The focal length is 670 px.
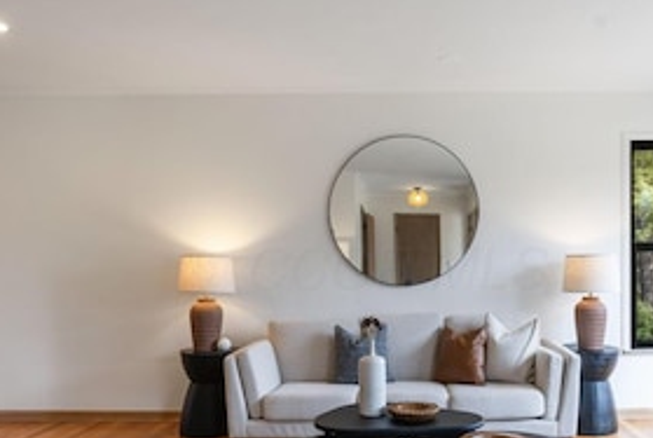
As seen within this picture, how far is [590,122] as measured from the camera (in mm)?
4805

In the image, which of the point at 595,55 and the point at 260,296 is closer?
the point at 595,55

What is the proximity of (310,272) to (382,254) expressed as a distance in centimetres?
54

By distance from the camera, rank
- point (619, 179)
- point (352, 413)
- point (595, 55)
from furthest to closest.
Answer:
point (619, 179) → point (595, 55) → point (352, 413)

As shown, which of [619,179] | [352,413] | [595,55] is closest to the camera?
[352,413]

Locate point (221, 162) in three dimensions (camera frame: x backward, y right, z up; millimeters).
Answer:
(-5032, -738, 393)

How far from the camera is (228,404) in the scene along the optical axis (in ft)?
13.0

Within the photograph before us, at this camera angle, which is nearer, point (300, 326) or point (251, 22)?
point (251, 22)

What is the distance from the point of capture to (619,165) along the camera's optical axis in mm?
4764

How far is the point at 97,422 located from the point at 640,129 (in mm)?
4472

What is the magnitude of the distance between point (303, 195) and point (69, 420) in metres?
2.34

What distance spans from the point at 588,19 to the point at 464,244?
6.10 feet

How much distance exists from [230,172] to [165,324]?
3.95 ft

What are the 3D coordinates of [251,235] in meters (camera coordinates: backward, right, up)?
(-4.97, -0.52, -0.13)

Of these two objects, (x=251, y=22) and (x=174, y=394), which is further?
(x=174, y=394)

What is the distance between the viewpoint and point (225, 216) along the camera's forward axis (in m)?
5.00

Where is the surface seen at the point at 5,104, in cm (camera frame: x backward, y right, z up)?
(-521, -228, 81)

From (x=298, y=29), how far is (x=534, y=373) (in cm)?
245

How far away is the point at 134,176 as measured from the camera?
5081 mm

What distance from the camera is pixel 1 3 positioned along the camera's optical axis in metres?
3.48

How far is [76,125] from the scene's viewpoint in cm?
516

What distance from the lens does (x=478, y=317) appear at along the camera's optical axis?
4449 mm

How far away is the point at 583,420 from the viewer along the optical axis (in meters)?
4.20
